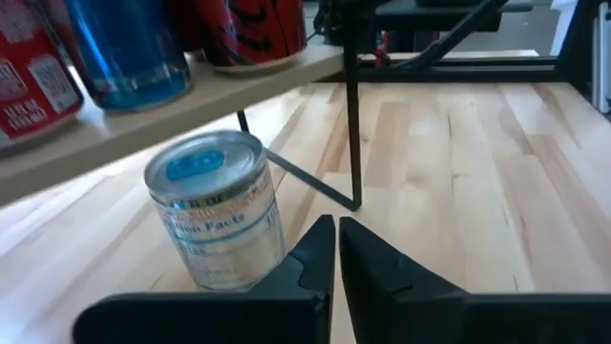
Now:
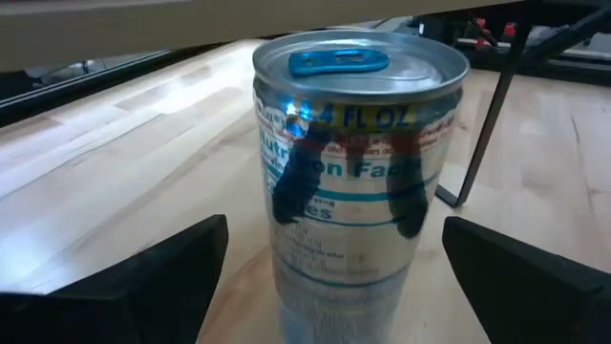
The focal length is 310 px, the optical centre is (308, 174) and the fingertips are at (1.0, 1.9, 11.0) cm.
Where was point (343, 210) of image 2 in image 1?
[209, 248]
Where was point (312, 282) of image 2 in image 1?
[214, 291]
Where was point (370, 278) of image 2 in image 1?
[247, 280]
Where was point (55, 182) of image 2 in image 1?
[19, 256]
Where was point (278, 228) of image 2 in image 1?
[185, 263]
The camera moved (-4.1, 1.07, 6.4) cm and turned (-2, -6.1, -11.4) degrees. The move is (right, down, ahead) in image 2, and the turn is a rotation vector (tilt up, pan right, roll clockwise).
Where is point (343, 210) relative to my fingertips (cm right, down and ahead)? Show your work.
In image 1: (209, 248)
Lens distortion: small
Corrected for the turn = (209, 248) rotated by (2, 6.1, 11.4) degrees = (234, 218)
Disparity in x = 234 − 343 = -109 px
Pixels from centre = 234 − 308 = -74 px
Depth = (focal length × move right − pixels from centre × move ahead) / disparity = (310 × (-4.1) − (-74) × 6.4) / (-109) = (-1271 − (-473.6)) / (-109) = -797.4 / (-109) = 7.3 cm
Right of the camera = (x − centre x) × depth / focal length = (343 − 308) × 7.3 / 310 = 0.8 cm
Down from the camera = (y − centre y) × depth / focal length = (210 − 174) × 7.3 / 310 = 0.8 cm
Offset = (right, down, depth) − fingertips = (0.8, 0.8, 7.3) − (1.0, 1.9, 11.0) = (-0.2, -1.1, -3.7) cm
Is that point where the fingertips would close? no
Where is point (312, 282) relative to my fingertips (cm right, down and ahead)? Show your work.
In image 1: (214, 291)
Lens distortion: small
Corrected for the turn = (214, 291) rotated by (2, 6.1, 11.4) degrees = (231, 259)
Disparity in x = 231 − 312 = -81 px
Pixels from centre = 231 − 308 = -77 px
Depth = (focal length × move right − pixels from centre × move ahead) / disparity = (310 × (-4.1) − (-77) × 6.4) / (-81) = (-1271 − (-492.8)) / (-81) = -778.2 / (-81) = 9.6 cm
Right of the camera = (x − centre x) × depth / focal length = (312 − 308) × 9.6 / 310 = 0.1 cm
Down from the camera = (y − centre y) × depth / focal length = (282 − 174) × 9.6 / 310 = 3.3 cm
Offset = (right, down, depth) − fingertips = (0.1, 3.3, 9.6) − (1.0, 1.9, 11.0) = (-0.9, 1.4, -1.4) cm
Is that point where the fingertips would close? yes
